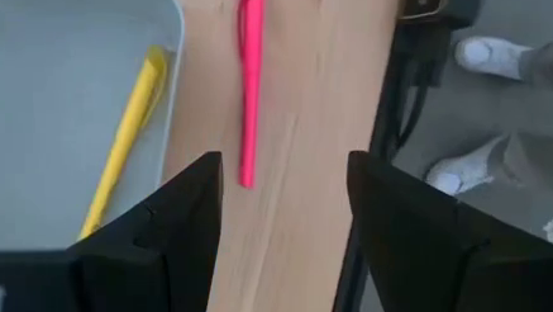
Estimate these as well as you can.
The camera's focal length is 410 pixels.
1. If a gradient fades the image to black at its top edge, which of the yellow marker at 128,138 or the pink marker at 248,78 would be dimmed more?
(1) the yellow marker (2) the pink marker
(2) the pink marker
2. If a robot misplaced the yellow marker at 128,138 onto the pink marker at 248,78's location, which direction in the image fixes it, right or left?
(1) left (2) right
(1) left
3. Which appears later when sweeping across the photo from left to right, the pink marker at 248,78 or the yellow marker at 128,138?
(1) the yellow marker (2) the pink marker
(2) the pink marker
